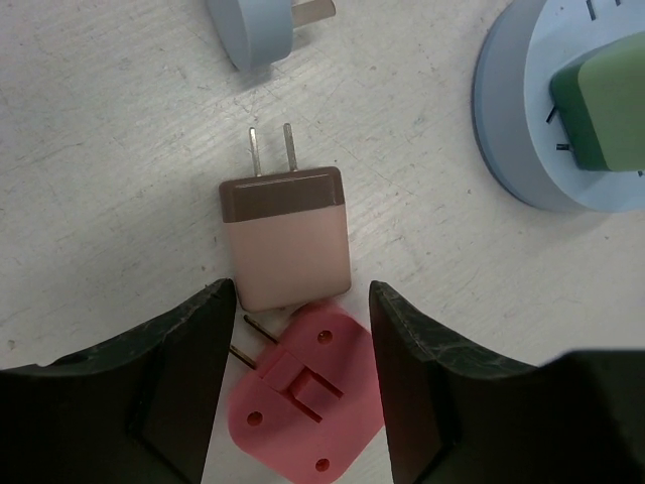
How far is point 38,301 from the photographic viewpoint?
13.6 centimetres

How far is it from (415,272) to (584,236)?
0.095 meters

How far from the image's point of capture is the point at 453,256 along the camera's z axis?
0.177 metres

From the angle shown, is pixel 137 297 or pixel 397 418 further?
pixel 137 297

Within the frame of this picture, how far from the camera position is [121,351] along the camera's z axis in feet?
0.262

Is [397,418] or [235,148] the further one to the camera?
[235,148]

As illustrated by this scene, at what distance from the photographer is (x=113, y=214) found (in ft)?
0.454

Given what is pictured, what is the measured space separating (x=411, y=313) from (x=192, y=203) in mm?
87

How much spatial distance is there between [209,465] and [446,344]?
0.125m

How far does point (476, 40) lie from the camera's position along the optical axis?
166 millimetres

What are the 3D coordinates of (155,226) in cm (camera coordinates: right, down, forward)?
(-5.8, -0.7, 14.3)

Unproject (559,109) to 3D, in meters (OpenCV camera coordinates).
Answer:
(0.091, -0.051, 0.146)

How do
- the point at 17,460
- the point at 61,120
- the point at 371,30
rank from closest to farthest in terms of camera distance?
the point at 17,460 < the point at 61,120 < the point at 371,30

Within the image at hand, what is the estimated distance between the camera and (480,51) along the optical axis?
167 mm

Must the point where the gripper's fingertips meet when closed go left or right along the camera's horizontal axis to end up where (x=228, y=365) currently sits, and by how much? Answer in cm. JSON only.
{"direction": "left", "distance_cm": 2.9}

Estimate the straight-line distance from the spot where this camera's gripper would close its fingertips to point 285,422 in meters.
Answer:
0.051

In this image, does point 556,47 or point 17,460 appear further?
point 556,47

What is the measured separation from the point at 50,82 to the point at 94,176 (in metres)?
0.032

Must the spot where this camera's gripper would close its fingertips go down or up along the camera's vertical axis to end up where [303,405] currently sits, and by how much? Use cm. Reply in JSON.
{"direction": "down", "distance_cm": 4.5}

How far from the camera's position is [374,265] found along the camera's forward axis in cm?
16.8

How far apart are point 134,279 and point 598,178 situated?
18.3cm

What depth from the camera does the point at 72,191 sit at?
0.134 m

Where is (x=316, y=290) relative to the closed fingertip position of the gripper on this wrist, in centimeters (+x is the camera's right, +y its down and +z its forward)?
(0.6, -0.2, -1.6)

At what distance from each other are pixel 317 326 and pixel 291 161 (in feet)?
0.205

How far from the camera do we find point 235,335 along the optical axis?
0.509ft

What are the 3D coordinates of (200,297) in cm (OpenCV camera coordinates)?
(-3.5, 1.6, 12.2)

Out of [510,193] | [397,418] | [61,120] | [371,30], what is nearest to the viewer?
[397,418]
